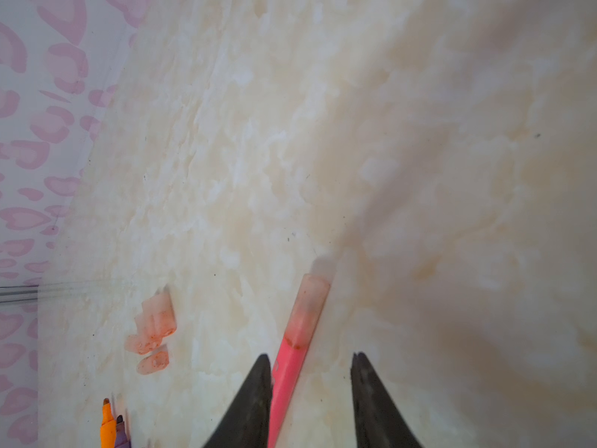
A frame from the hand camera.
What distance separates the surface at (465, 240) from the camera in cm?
I'd estimate 10.2 centimetres.
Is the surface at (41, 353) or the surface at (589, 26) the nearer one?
The surface at (589, 26) is closer.
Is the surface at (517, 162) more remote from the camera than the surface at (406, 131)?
no
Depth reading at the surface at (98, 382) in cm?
It's about 35.9 centimetres away.
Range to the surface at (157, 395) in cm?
Maybe 25.4 centimetres.
